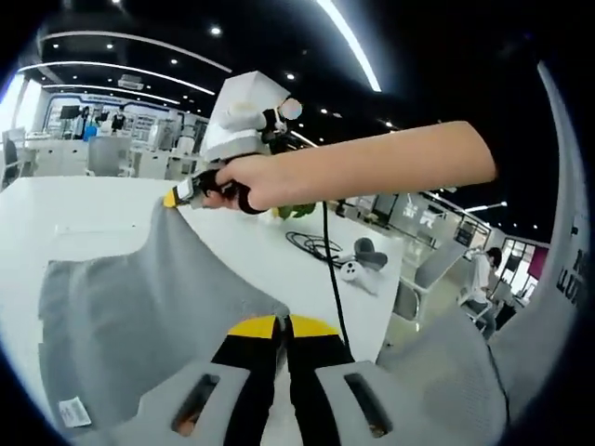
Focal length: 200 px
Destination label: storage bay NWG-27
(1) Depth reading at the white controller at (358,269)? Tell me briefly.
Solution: 1.8 ft from the camera.
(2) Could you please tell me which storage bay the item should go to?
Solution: The item should go to storage bay NWG-27.
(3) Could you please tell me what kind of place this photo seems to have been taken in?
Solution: It appears to be a large indoor office or workshop space with a dark ceiling and bright strip lights.
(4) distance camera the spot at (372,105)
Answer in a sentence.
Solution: It's roughly 10.1 ft from the lens.
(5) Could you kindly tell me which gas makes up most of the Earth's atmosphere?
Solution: Nitrogen makes up most of the Earth's atmosphere.
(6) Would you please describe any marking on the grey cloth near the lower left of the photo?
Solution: The grey cloth is plain apart from a small white label near its lower left corner.
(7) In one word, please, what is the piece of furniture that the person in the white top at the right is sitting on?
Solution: Chair
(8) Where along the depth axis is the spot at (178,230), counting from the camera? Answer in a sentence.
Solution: I'd say 0.8 ft.
